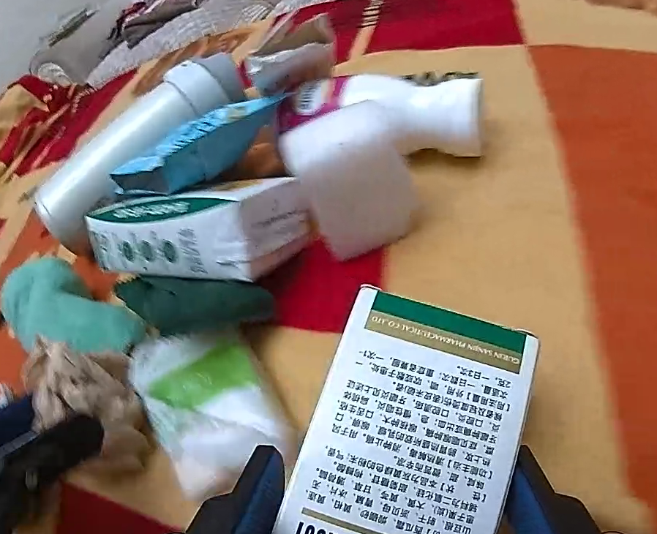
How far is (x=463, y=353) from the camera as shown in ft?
0.322

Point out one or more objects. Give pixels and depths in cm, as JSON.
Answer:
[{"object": "white-and-green medicine box", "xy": [402, 494], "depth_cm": 8.4}]

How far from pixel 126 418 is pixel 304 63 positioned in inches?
7.39

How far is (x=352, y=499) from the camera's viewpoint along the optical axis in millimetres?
85

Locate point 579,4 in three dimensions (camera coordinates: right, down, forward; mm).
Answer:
(204, -241, 301)

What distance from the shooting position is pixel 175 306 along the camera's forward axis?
18.3cm

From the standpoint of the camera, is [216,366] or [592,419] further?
[216,366]

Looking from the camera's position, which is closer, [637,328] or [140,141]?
[637,328]

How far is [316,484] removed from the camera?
0.290ft

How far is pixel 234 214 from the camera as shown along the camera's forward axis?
6.95 inches

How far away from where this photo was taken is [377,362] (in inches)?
3.99

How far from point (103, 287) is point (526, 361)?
0.265 meters

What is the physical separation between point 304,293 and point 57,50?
1.777m

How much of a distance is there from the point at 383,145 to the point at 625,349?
0.116 metres

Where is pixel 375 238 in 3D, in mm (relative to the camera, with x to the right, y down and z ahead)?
(20, -13, 195)

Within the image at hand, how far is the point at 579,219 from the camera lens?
172mm

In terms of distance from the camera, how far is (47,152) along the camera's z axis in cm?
56.9

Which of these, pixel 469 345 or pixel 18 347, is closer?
pixel 469 345
